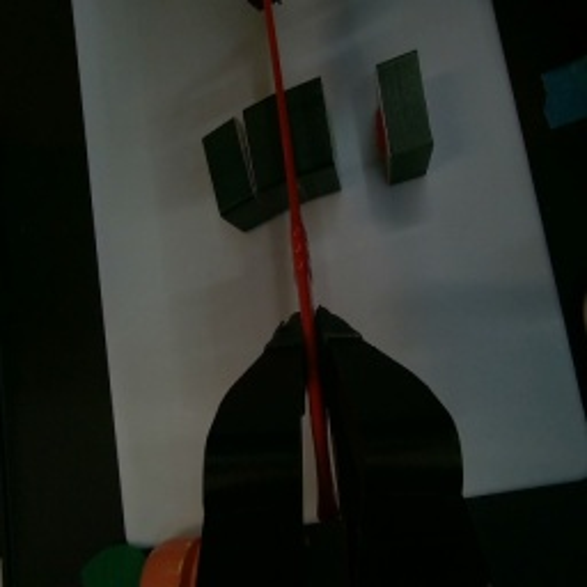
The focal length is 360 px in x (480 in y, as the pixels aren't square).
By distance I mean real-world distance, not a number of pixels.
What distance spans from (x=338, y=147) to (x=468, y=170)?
0.074m

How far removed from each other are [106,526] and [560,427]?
0.277 m

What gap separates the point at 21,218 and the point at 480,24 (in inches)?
12.82

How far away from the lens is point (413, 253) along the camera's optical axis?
7.98 inches

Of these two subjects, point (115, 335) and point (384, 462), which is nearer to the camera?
point (384, 462)

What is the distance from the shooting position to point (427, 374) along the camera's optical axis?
7.82 inches

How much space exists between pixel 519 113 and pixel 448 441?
179 millimetres

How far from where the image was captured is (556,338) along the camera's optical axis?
18.3 centimetres

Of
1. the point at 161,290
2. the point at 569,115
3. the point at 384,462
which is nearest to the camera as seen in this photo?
the point at 384,462

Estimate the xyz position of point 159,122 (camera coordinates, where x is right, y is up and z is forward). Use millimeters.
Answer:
(-93, 88, 244)

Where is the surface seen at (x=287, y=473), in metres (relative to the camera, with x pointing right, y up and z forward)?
(-0.002, -0.026, 0.071)

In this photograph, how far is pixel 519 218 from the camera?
0.190 m

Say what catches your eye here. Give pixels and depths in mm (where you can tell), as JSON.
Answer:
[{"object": "slice", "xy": [402, 115], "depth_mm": 171}, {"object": "blade", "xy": [285, 138]}, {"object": "block", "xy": [271, 157], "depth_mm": 180}]

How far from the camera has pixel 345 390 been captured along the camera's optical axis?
8.7 cm

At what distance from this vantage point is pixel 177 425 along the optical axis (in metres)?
0.230

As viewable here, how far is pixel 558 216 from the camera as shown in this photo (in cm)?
18.6

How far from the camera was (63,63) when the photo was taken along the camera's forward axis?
10.42 inches

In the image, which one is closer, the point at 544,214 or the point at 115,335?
the point at 544,214
